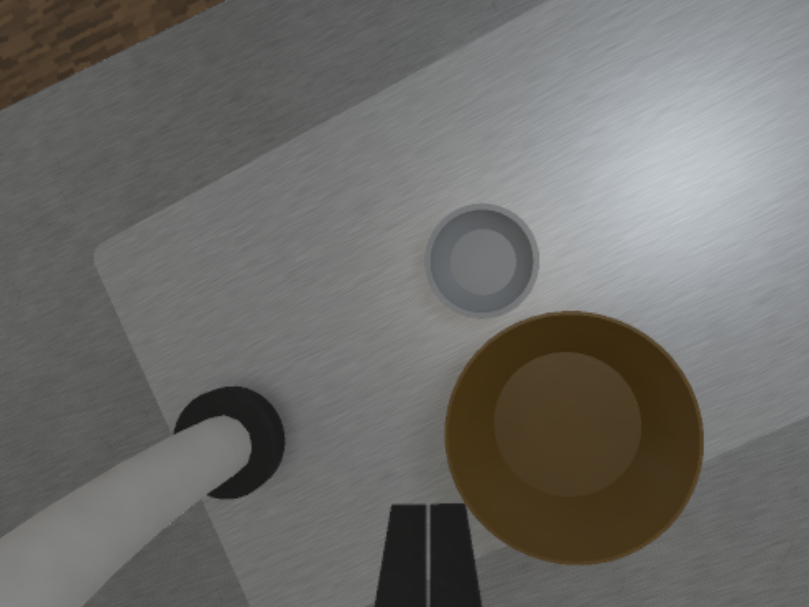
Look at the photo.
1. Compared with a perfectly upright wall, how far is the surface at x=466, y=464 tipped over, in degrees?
Approx. 35°
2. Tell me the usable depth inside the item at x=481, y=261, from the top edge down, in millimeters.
Approx. 18 millimeters
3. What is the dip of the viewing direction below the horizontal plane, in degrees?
Approx. 79°
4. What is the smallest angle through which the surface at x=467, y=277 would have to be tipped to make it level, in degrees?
Approx. 1°
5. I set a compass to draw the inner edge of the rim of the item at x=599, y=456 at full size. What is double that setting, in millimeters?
Approx. 175 millimeters
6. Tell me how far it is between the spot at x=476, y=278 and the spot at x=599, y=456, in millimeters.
Approx. 167 millimeters
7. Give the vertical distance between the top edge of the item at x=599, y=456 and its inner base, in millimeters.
Approx. 42 millimeters
